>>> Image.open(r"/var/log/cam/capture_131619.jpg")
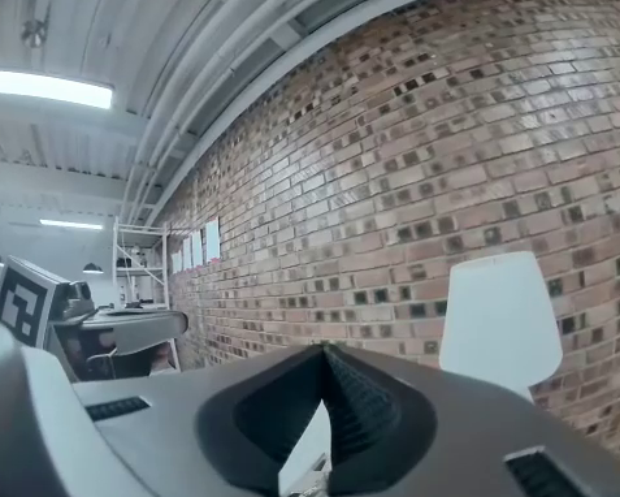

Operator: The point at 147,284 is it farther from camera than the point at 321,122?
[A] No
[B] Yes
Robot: B
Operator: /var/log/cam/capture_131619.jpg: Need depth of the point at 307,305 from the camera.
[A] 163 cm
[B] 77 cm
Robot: B
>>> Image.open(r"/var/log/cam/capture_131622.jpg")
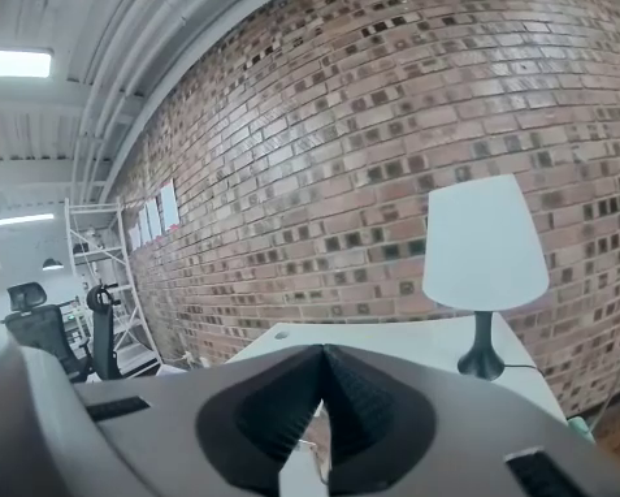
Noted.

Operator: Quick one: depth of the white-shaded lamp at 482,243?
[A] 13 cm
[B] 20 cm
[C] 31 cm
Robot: B
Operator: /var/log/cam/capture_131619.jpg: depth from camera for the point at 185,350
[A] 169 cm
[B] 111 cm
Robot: A
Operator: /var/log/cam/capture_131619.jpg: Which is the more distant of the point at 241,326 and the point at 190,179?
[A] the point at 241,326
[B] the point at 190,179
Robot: B
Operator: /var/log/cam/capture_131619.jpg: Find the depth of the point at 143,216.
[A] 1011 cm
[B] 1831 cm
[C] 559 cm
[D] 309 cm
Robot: D
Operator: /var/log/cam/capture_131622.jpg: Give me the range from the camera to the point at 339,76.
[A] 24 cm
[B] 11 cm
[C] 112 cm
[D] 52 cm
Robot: D
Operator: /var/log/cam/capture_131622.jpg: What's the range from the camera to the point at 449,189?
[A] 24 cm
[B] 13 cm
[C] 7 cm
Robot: A
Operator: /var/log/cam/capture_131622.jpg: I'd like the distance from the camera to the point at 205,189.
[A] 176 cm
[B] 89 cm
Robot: B
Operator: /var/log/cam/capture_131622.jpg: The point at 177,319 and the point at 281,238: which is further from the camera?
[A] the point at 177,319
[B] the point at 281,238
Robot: A
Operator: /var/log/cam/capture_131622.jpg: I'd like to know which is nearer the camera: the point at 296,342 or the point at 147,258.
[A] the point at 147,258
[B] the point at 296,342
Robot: B
